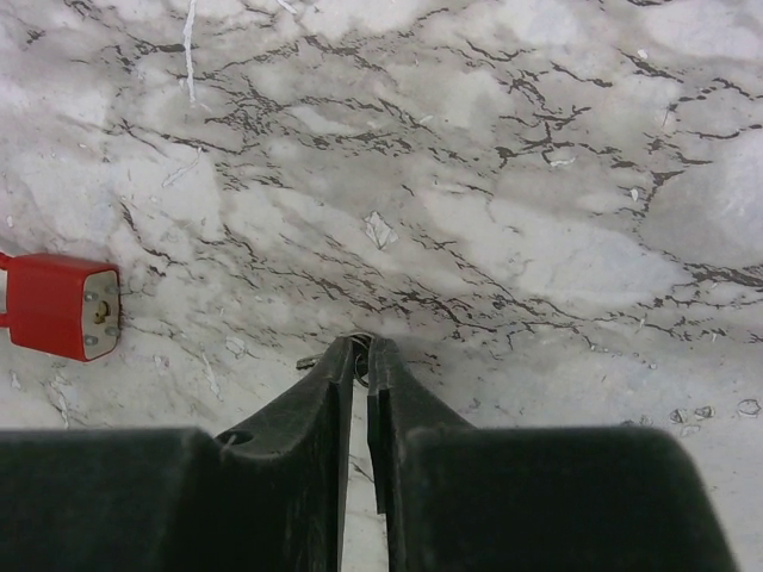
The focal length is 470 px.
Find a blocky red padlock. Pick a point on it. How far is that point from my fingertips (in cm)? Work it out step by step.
Where the fingertips would meet: at (362, 345), depth ≈ 14.9 cm
Blocky red padlock: at (62, 298), depth ≈ 15.6 cm
Forward = object depth - fingertip depth = 15.6 - 14.9 = 0.7 cm
Right of the fingertips ≈ -10.1 cm
Down from the fingertips ≈ -1.5 cm
Total distance = sqrt(forward^2 + right^2 + down^2) = sqrt(0.7^2 + (-10.1)^2 + (-1.5)^2) = 10.2 cm
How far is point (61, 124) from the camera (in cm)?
15.9
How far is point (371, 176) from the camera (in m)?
0.141
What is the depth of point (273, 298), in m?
0.160
